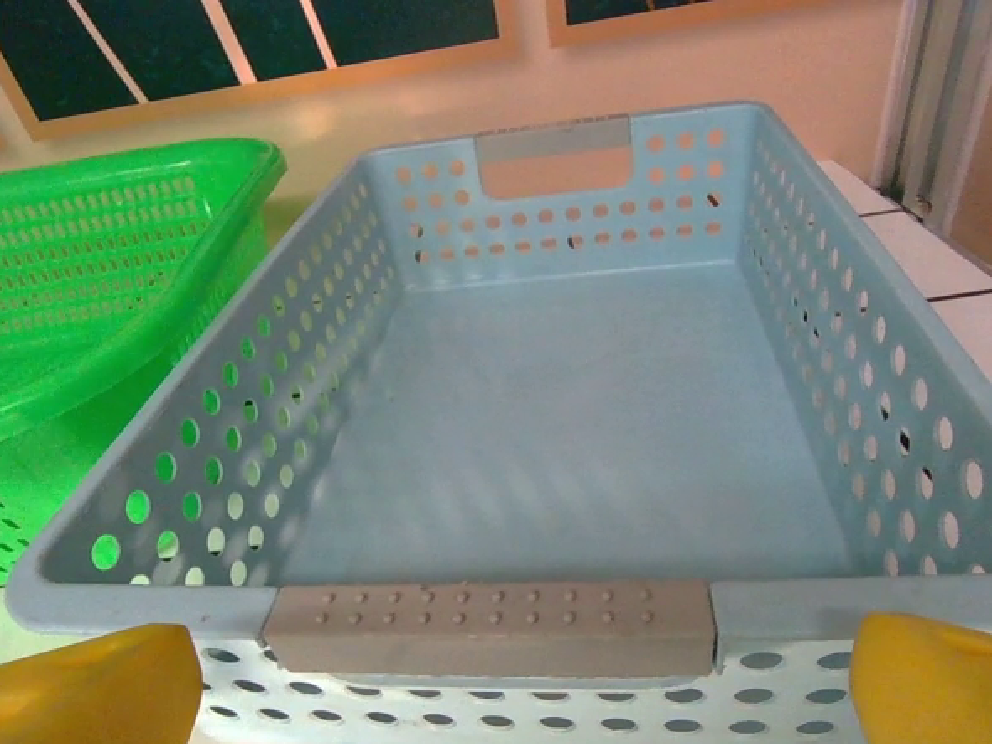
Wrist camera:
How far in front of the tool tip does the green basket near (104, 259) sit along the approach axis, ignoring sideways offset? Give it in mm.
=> 318 millimeters.
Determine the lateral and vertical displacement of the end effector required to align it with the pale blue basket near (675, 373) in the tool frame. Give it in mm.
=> 72 millimeters right; 43 millimeters down.
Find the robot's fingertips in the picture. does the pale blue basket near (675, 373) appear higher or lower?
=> Higher.
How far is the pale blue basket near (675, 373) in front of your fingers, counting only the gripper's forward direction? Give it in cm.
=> 19.9 centimeters.
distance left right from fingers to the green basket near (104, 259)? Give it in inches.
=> 9.4 inches left.
